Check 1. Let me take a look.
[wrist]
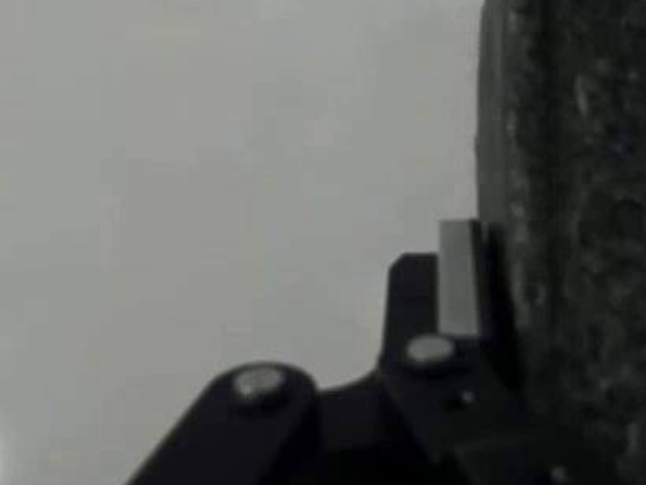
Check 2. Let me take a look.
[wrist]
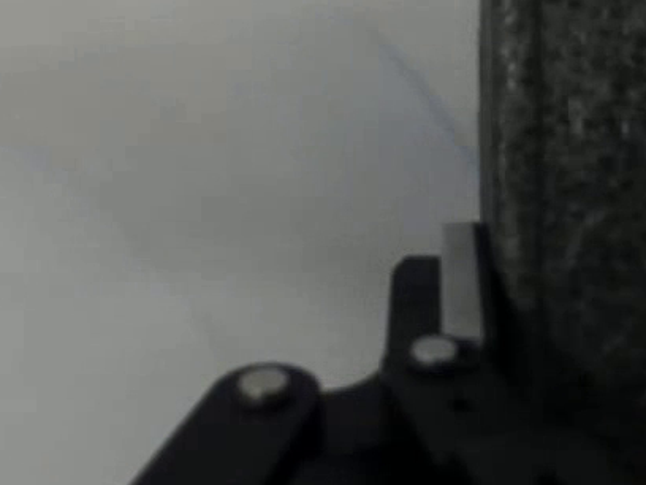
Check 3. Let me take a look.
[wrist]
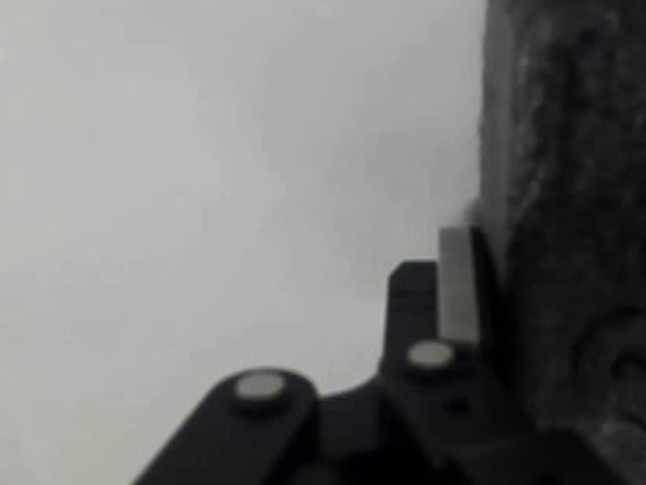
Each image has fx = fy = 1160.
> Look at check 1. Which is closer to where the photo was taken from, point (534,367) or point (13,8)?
point (534,367)
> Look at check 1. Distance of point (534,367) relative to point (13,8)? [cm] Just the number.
11.0
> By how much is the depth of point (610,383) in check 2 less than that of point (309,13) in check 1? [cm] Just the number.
5.6
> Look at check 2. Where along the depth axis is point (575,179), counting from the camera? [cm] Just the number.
14.1
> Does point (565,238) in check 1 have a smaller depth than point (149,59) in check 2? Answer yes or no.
yes
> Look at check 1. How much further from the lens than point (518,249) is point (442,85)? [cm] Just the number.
5.2
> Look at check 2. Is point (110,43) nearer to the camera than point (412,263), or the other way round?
point (412,263)
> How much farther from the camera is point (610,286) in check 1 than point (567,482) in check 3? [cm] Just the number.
4.5
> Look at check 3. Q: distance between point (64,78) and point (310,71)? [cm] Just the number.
3.5
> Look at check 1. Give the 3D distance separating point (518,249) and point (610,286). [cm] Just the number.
1.2
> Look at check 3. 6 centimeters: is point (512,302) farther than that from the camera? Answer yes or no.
yes
